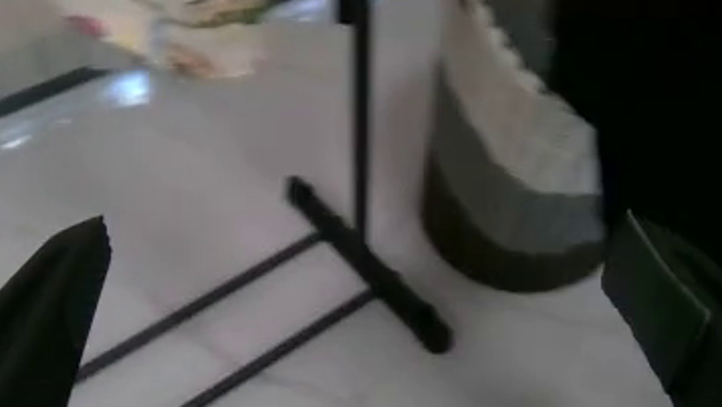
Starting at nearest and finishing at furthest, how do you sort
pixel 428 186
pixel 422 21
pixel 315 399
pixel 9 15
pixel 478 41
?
pixel 478 41
pixel 315 399
pixel 428 186
pixel 9 15
pixel 422 21

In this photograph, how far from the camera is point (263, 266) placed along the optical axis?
103.7cm

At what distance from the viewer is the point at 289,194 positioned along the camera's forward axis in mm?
1128

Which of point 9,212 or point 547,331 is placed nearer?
point 547,331

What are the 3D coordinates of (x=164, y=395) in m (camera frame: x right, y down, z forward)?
(-0.275, 0.269, 0.879)

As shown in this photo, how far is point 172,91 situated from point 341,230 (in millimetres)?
536

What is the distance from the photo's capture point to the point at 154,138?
125.4 cm

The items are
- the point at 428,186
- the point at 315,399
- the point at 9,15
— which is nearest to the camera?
the point at 315,399

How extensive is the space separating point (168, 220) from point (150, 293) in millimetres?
154

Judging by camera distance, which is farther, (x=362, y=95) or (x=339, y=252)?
(x=339, y=252)

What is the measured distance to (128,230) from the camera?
1.091 metres

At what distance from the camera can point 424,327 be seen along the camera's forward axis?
0.940 meters

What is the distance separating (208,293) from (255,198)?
0.214 meters

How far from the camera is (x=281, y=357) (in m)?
0.926

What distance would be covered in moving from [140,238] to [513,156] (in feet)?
2.125

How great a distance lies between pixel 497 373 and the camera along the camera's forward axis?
3.018 feet

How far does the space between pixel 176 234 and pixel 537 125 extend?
0.652m

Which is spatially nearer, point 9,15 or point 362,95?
point 362,95

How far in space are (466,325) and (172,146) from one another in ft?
2.123

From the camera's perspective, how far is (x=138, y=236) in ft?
3.546

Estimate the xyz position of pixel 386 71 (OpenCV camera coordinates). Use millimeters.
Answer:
(49, -271, 1392)

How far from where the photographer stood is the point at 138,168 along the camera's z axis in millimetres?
1196

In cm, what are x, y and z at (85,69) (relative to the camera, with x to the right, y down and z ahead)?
(-57.1, -27.8, 133.7)
